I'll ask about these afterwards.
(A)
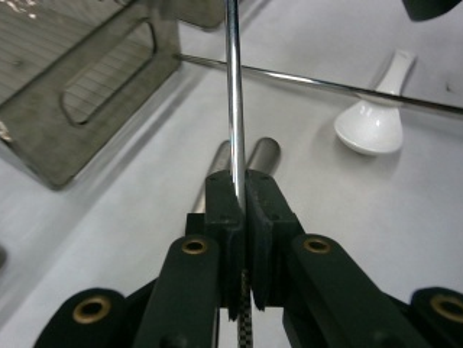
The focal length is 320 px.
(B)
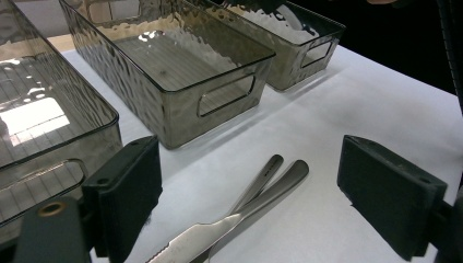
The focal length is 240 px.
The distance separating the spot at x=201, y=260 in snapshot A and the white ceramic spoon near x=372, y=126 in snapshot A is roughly 18.8 centimetres.
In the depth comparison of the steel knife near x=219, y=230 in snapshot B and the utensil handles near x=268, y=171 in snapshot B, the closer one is the steel knife.
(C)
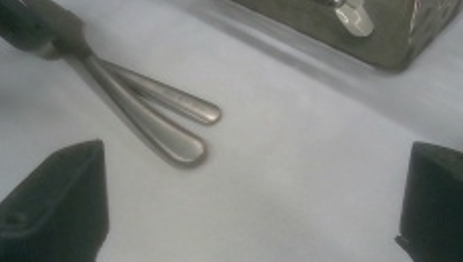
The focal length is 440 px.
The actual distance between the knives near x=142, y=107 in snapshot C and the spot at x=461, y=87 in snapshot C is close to 17.0 centimetres.
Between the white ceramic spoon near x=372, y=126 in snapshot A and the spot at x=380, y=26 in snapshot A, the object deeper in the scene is the spot at x=380, y=26 in snapshot A.
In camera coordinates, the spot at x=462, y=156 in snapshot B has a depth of 32.2 centimetres.
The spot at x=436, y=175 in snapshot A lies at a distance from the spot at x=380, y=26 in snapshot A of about 15.9 centimetres.
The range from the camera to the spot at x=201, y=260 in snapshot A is 6.7 centimetres.
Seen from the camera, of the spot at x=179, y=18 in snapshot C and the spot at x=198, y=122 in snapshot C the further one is the spot at x=179, y=18 in snapshot C.
